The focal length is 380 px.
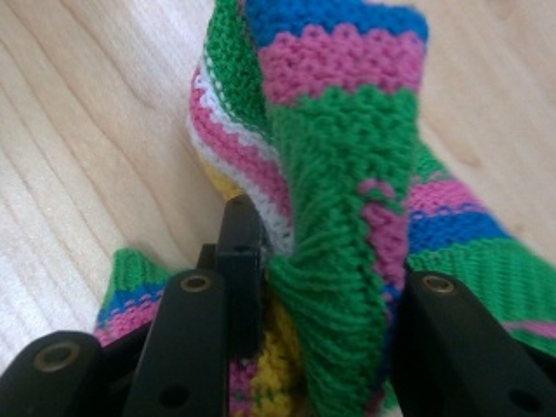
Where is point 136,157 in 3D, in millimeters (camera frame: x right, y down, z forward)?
(-44, -16, 116)

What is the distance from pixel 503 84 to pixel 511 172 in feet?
0.126

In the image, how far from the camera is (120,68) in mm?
116

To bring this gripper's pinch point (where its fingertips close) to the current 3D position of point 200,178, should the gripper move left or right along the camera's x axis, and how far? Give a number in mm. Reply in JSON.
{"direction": "left", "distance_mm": 27}

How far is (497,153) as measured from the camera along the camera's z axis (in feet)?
0.530

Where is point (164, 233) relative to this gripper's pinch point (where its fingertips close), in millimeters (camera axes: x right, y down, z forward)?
(-38, 1, 4)

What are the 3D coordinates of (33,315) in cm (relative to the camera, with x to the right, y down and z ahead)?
(-6.9, 3.0, 10.3)

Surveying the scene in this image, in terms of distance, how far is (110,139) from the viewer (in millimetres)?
114

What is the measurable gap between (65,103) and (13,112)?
1.4 centimetres

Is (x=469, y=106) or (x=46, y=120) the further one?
(x=469, y=106)

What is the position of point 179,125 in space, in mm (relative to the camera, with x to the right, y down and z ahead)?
(-32, -27, 121)

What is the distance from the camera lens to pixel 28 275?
0.103 meters

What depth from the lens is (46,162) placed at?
0.107 metres

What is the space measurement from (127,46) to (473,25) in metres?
0.141

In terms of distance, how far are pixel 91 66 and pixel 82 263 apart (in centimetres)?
6.1

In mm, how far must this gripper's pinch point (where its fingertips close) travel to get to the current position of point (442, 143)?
81

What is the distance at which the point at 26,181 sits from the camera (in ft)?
0.345

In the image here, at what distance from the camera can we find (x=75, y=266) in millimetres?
107

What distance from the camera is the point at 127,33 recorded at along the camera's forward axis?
118 millimetres

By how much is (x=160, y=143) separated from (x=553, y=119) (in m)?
0.170

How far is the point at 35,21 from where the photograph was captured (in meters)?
0.110

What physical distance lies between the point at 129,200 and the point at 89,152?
19 mm

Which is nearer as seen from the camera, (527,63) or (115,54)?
(115,54)

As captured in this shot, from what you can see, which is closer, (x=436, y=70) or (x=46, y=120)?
(x=46, y=120)
